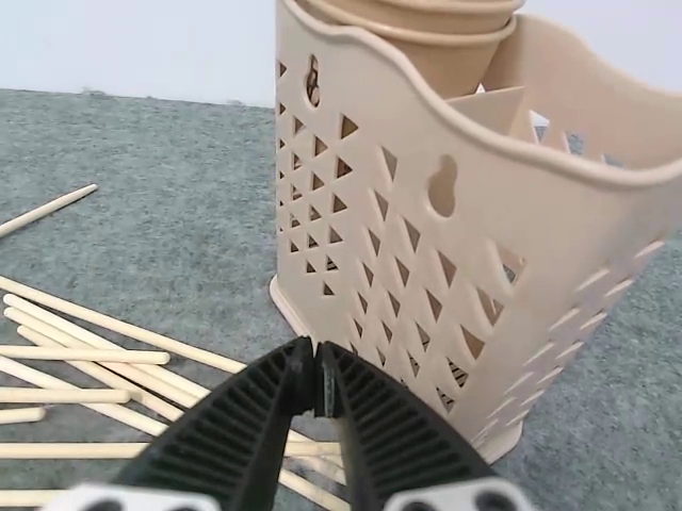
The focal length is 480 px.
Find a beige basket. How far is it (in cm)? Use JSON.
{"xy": [458, 249], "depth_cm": 12.7}
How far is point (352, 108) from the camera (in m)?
0.148
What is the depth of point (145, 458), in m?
0.085
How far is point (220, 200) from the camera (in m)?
0.320
